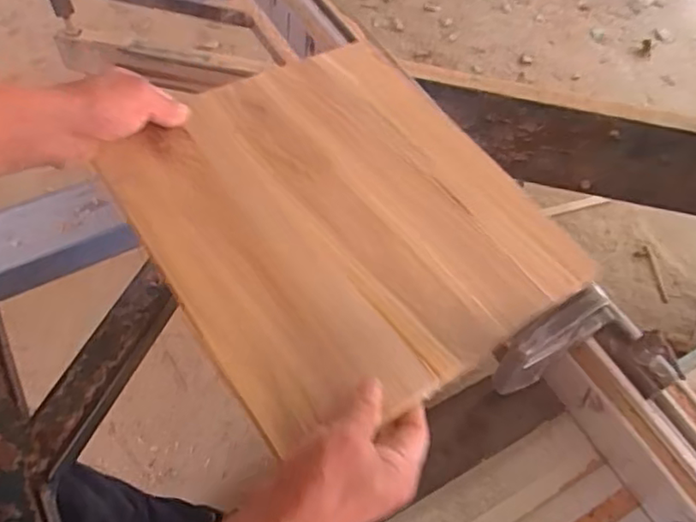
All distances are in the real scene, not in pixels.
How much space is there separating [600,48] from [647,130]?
3.940 feet

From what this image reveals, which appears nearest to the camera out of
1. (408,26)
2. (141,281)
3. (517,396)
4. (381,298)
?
(381,298)

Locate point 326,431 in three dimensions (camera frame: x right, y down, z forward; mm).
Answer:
(-14, 104, 370)

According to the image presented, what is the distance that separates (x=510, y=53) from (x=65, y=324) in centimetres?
170.4

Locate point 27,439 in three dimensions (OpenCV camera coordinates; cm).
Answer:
(-28.0, 15.5, 52.6)

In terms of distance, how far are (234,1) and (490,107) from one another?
56.2 centimetres

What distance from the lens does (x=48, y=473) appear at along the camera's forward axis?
515mm

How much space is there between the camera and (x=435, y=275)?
0.490 metres

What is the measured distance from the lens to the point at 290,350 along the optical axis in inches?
16.96

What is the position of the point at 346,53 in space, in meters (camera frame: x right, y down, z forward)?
(-0.003, -0.221, 0.638)

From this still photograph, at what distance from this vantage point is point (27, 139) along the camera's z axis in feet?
1.420

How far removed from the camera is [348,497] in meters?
0.346

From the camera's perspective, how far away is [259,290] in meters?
0.459

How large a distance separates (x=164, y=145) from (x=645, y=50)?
2.206 m

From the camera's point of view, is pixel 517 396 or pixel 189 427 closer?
pixel 517 396

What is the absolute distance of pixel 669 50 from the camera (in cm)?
224.0

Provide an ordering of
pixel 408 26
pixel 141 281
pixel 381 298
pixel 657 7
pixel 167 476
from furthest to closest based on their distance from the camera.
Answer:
pixel 657 7 → pixel 408 26 → pixel 167 476 → pixel 141 281 → pixel 381 298

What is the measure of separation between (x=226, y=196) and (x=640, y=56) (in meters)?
2.175

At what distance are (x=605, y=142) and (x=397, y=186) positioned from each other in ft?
2.801

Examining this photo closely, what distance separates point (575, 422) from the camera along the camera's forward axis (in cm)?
52.6

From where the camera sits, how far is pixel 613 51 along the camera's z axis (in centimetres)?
220.6

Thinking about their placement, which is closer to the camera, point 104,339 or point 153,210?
point 153,210

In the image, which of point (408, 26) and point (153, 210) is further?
point (408, 26)
